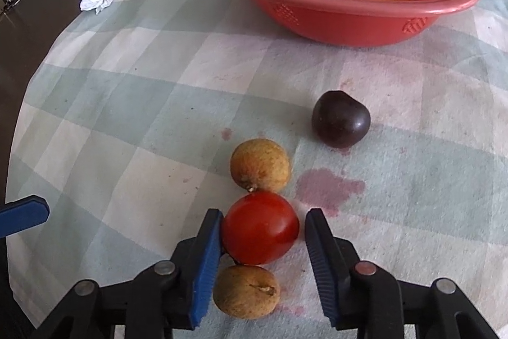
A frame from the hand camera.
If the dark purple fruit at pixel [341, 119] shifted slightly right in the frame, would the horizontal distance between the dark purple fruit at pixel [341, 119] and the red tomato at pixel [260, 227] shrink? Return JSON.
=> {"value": "no"}
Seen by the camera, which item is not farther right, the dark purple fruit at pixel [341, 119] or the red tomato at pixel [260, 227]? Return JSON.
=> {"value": "the red tomato"}
